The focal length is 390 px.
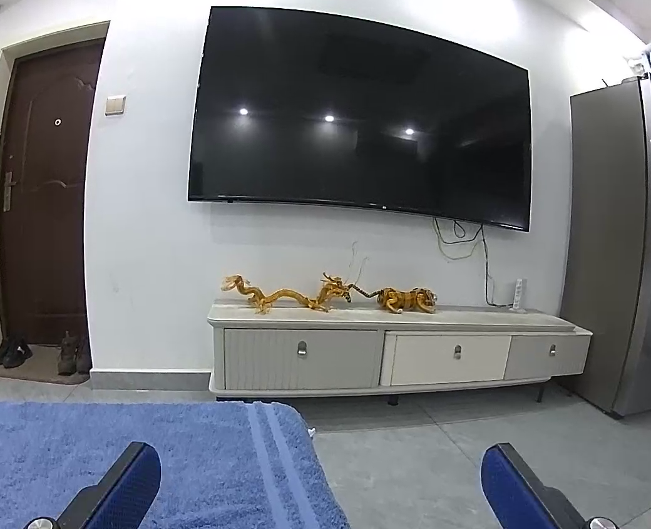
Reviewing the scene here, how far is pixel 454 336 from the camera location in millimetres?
1470

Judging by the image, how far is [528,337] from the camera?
154.6 centimetres

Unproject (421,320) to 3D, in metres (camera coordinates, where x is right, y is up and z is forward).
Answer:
(0.379, -0.212, 1.477)

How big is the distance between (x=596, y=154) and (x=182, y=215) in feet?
6.838

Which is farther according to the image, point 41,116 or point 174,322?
point 41,116

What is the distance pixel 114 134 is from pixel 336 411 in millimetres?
1518

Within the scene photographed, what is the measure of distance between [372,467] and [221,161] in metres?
1.239

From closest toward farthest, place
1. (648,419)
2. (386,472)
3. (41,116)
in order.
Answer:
(386,472)
(648,419)
(41,116)

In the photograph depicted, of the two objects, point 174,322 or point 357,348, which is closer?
point 357,348

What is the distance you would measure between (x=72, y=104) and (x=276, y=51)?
1.434m

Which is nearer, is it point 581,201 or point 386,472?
point 386,472

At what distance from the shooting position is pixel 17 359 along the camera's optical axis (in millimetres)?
1632

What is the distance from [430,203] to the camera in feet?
5.368

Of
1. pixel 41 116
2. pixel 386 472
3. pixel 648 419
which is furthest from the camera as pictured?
pixel 41 116

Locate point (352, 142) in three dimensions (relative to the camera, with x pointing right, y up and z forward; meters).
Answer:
(0.109, 0.509, 1.542)

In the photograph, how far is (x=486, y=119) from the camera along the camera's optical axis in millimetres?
1654

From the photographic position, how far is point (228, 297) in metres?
1.545

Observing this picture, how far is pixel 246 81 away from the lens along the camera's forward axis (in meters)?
1.428

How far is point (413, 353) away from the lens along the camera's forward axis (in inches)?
56.80

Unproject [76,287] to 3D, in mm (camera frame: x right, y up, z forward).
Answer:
(-1502, -72, 1992)

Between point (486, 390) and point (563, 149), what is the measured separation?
1.438 m

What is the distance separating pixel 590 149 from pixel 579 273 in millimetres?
705

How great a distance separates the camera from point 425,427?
1.393 meters
